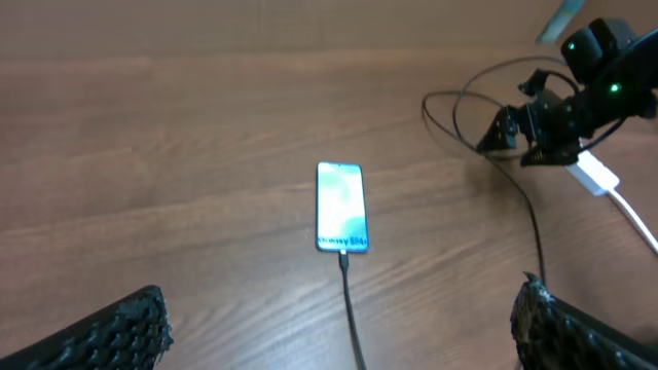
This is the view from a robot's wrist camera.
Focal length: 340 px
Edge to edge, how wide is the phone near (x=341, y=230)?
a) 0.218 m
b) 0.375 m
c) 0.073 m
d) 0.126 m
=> c
